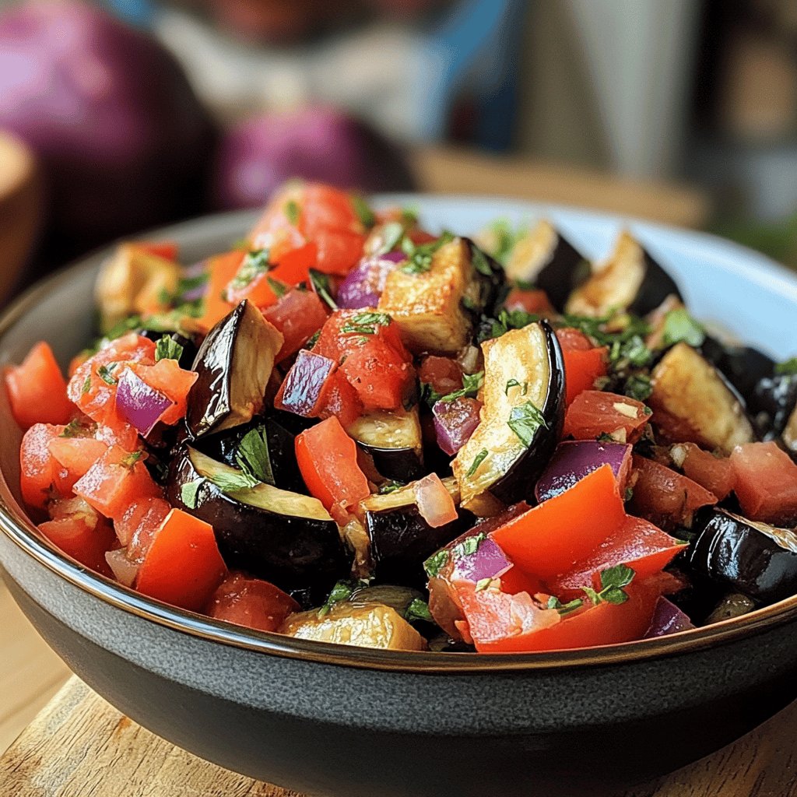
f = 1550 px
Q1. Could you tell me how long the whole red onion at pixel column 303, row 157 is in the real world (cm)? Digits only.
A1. 8.5

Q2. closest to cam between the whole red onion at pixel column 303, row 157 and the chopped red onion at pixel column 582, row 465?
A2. chopped red onion

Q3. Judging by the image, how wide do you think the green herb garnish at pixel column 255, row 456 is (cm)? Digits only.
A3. 0.8

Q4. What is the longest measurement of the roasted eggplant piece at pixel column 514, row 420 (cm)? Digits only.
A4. 4.5

